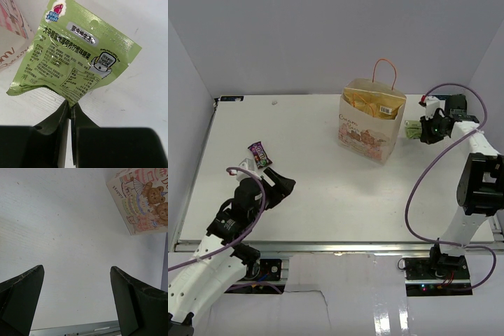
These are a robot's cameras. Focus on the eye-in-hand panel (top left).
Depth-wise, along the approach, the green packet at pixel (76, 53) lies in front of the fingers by 0.8 centimetres.
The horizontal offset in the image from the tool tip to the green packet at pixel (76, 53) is 0.6 centimetres to the right.
